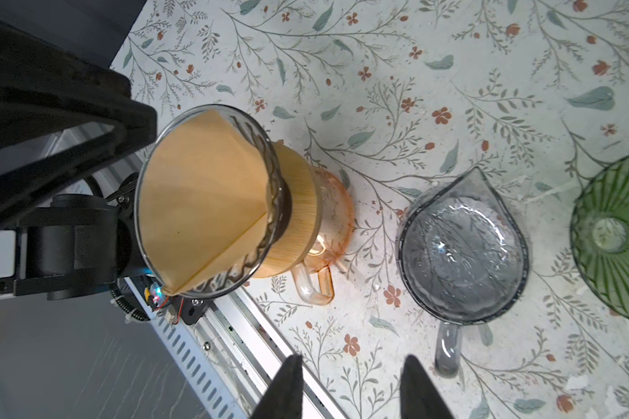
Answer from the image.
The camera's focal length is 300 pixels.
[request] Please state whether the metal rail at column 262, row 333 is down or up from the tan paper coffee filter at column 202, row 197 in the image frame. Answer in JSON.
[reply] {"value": "down"}
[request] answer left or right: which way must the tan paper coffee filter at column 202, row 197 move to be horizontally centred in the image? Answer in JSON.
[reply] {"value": "right"}
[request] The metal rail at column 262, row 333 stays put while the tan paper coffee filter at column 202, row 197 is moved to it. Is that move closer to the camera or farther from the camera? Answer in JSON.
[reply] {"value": "farther"}
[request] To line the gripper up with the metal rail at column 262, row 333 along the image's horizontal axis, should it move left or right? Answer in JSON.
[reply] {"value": "left"}
